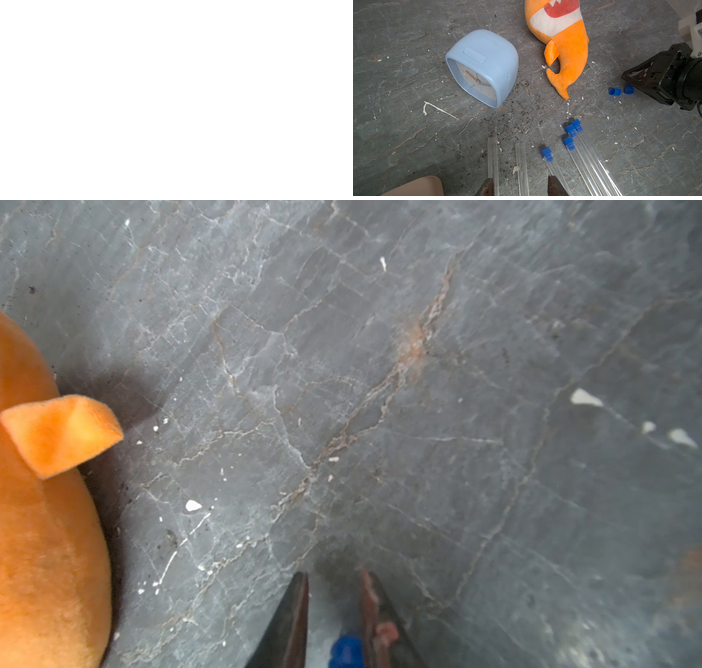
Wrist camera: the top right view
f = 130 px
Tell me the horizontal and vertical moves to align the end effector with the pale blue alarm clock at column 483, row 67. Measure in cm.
left 4.6, up 6.1
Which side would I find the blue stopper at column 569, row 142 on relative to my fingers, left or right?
right
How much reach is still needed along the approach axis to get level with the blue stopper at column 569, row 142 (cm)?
11.8
